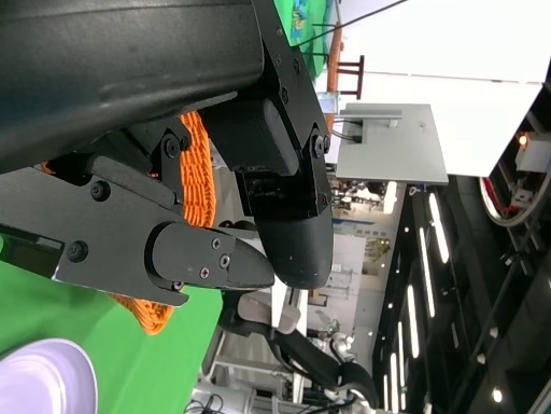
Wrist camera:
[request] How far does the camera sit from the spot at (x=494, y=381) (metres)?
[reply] approximately 5.04 metres
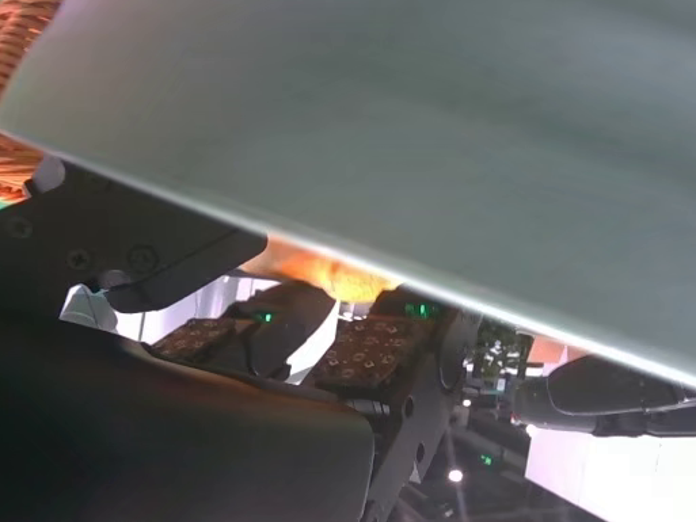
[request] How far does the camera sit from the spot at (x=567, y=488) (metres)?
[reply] approximately 2.58 metres
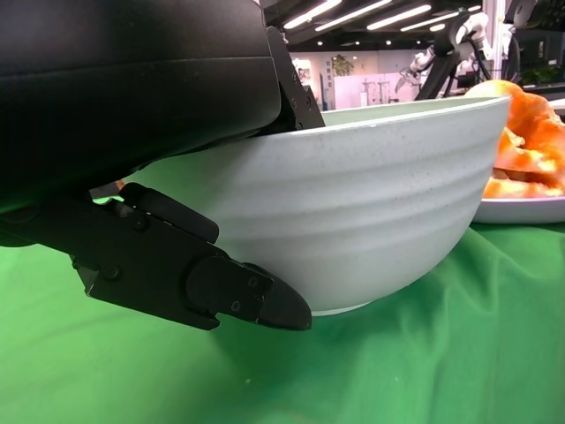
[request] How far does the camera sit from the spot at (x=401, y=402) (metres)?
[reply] approximately 0.13 metres
